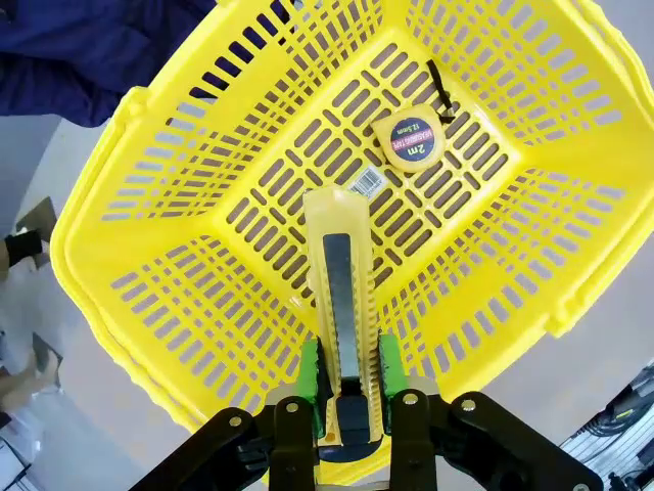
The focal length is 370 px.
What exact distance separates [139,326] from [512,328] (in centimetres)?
24.0

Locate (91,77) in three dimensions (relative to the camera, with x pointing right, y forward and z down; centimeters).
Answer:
(-30.5, 37.7, -22.3)

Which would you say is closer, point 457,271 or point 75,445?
point 457,271

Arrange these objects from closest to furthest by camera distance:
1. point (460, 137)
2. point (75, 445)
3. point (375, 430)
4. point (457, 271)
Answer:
1. point (375, 430)
2. point (457, 271)
3. point (460, 137)
4. point (75, 445)

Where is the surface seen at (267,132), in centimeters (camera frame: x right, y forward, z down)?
(-5.3, 32.4, -10.6)

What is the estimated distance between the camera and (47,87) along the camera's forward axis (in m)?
0.36

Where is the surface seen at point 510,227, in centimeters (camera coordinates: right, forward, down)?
(14.5, 26.6, -1.7)

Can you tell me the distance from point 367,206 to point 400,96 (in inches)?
9.98

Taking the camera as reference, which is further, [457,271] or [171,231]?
[171,231]

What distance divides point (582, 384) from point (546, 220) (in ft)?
0.95

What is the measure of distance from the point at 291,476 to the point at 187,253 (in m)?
0.28

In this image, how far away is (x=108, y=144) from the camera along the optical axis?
0.597 ft

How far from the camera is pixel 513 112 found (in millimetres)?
272

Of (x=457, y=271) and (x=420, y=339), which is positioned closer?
(x=420, y=339)

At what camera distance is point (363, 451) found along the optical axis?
6.13 inches

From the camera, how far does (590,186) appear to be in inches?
8.18

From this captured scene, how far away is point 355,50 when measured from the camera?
310 millimetres

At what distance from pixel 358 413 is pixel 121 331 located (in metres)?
0.17

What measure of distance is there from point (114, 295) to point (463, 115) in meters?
0.34

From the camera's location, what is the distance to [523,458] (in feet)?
0.23

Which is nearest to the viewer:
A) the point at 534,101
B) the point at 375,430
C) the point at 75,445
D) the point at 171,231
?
the point at 375,430

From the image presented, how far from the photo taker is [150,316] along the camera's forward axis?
24.4cm

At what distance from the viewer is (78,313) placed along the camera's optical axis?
154.2 cm
